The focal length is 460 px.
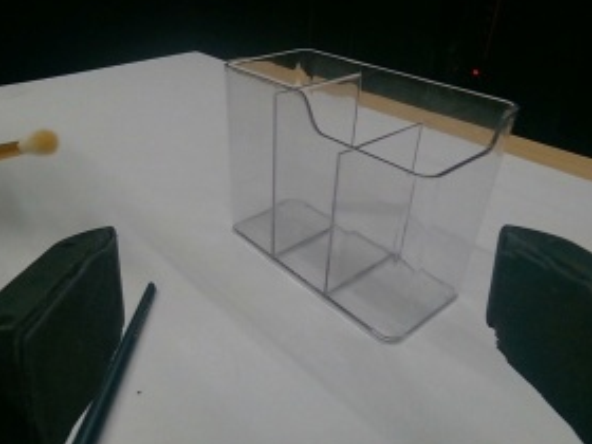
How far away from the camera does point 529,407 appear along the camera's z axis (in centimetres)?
19.1

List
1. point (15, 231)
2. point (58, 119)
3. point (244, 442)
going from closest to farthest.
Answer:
point (244, 442) → point (15, 231) → point (58, 119)

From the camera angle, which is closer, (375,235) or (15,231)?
(375,235)

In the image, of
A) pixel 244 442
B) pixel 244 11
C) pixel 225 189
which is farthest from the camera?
pixel 244 11

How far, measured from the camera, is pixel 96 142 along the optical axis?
38.9 centimetres

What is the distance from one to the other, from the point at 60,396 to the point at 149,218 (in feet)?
0.774

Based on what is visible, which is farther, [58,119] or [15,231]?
[58,119]

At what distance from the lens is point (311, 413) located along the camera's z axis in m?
0.182

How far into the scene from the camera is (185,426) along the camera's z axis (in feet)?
0.568

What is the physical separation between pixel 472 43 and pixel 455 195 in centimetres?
200.7

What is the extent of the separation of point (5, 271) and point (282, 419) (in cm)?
17.4

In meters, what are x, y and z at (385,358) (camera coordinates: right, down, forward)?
(0.039, 0.060, 0.207)

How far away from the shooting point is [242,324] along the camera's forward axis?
219mm

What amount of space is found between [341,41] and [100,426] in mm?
1563

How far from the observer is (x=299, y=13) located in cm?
148.9

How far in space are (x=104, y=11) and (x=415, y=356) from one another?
3.337ft

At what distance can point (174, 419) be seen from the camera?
17.5cm

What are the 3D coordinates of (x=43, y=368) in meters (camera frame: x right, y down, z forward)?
(-0.035, 0.021, 0.062)

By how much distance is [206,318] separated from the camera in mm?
221

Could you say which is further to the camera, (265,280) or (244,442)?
(265,280)

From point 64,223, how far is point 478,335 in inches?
9.71

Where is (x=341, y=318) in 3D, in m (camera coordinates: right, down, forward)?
(0.022, 0.047, 0.227)

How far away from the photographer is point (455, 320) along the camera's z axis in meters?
0.230
